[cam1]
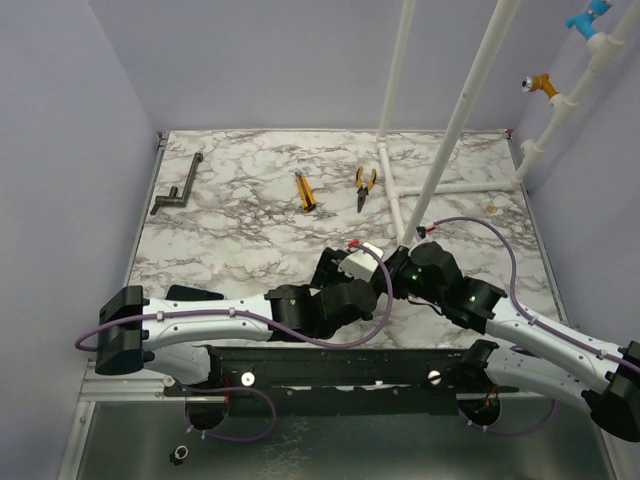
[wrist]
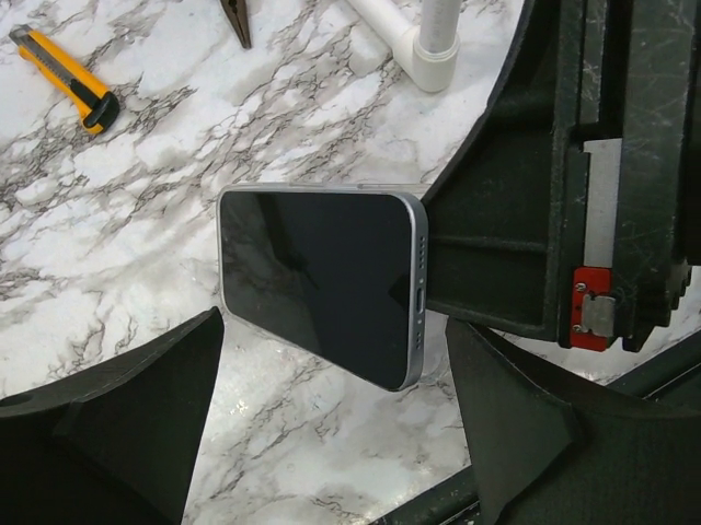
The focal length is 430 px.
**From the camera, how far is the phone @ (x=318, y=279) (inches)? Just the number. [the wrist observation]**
6.8

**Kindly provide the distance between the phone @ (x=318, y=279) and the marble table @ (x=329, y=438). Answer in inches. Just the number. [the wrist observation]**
6.9

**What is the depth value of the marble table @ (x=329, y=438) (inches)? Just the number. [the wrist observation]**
12.0

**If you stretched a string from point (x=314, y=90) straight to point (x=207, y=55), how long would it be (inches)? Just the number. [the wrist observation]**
4.3

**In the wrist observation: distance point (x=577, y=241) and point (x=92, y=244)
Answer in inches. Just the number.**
14.8

